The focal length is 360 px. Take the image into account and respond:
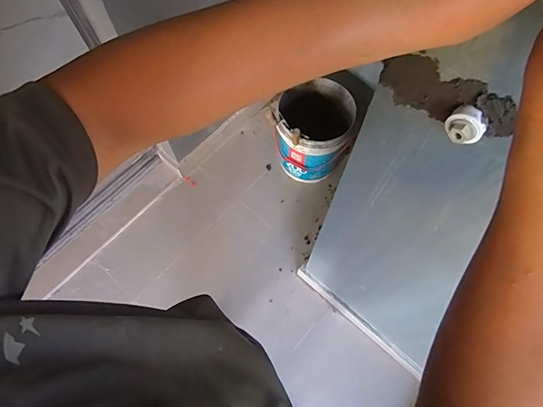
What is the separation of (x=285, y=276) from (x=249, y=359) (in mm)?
1040

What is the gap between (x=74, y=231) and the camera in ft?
5.152

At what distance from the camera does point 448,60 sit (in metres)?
0.354

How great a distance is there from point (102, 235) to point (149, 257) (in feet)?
0.765

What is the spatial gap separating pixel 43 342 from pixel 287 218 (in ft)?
4.595

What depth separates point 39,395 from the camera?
0.708 ft

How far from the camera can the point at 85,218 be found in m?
1.601

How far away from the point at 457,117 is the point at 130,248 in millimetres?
1491

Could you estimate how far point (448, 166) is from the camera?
47.4 centimetres

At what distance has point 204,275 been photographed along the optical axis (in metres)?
1.531

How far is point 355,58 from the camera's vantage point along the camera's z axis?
0.231m

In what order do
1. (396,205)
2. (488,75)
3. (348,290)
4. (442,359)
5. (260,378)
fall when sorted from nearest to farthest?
(442,359)
(488,75)
(260,378)
(396,205)
(348,290)

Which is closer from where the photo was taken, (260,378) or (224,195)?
(260,378)

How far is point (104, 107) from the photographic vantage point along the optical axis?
0.242 m

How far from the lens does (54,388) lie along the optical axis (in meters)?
0.227

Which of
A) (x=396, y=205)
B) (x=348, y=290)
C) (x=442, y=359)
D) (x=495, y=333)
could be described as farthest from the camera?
(x=348, y=290)

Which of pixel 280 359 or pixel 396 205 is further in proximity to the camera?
pixel 280 359

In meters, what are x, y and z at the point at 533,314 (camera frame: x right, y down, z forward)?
(0.155, 0.066, 0.211)

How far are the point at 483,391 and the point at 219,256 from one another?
140.7 centimetres

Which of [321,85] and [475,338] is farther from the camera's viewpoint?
[321,85]

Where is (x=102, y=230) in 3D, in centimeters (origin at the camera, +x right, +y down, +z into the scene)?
(-75.0, 11.8, 159.5)

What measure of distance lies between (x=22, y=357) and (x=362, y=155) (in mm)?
489

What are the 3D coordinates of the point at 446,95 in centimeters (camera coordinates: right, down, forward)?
(18.7, -11.6, 38.3)
